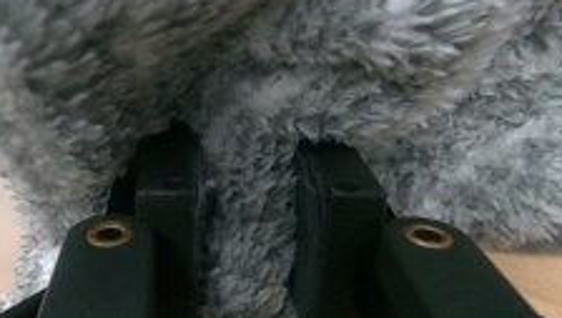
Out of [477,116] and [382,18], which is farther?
[477,116]

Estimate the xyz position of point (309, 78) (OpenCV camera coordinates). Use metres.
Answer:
(0.004, -0.012, 0.084)

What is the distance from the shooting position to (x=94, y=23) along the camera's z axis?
0.07 metres

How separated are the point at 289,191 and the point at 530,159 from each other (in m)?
0.04

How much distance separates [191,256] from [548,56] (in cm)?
6.8

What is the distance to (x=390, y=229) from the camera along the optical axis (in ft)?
0.25

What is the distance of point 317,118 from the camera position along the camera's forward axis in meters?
0.09

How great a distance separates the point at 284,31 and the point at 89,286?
0.144 ft

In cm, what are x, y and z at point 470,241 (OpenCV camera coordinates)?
(2.4, 1.0, 7.6)

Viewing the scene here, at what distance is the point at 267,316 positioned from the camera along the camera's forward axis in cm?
8.9

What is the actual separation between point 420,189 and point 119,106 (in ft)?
0.18

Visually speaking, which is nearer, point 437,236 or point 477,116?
point 437,236

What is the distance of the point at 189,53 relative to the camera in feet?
0.25

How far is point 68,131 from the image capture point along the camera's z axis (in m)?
0.07

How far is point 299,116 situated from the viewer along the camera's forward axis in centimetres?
8.6

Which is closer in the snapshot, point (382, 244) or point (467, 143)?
point (382, 244)

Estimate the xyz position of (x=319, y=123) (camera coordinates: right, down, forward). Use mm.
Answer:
(6, -6, 88)

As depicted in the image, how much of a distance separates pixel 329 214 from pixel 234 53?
0.03 meters

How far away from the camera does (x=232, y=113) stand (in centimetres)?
8.6

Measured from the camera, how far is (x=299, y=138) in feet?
0.29
